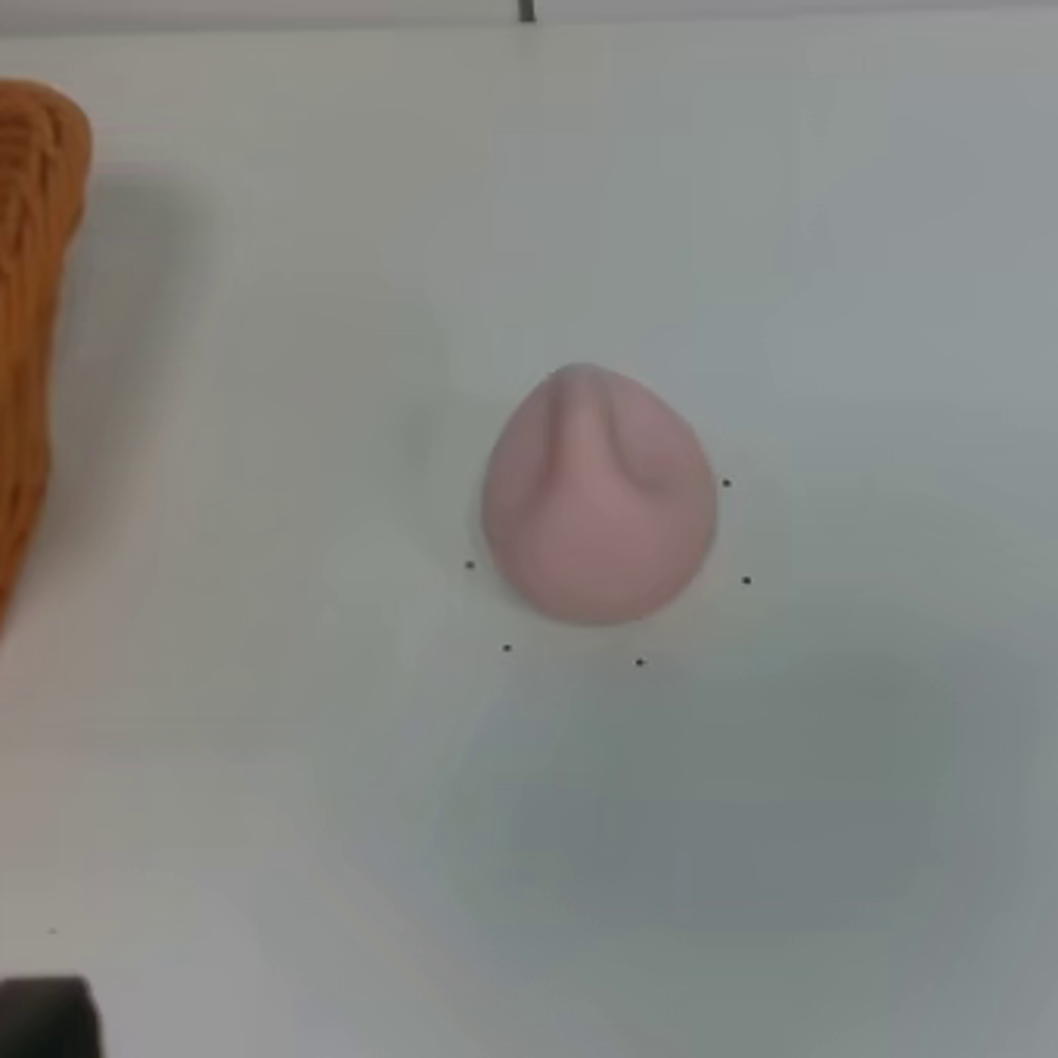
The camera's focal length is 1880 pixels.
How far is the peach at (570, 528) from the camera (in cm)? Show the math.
Physical span ~ 6.4 cm
Edges: (511, 588), (682, 417)
Span in pixels = sqrt((682 - 511)**2 + (588 - 417)**2) = 242 px
Depth = focal length * physical span / span in pixels = 1880 * 6.4 / 242 = 49.7 cm
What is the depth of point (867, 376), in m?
0.561
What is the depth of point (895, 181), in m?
0.626
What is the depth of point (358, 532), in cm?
52.3
